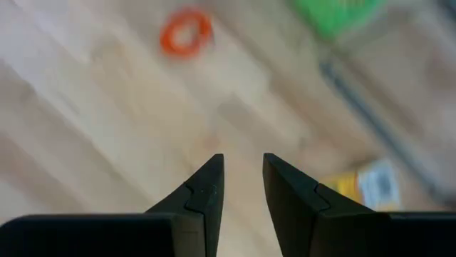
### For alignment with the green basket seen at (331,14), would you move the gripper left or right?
Right

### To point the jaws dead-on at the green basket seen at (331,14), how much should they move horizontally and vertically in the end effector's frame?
Right 10.9 cm, up 8.4 cm

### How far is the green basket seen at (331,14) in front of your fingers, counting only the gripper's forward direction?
19.9 cm

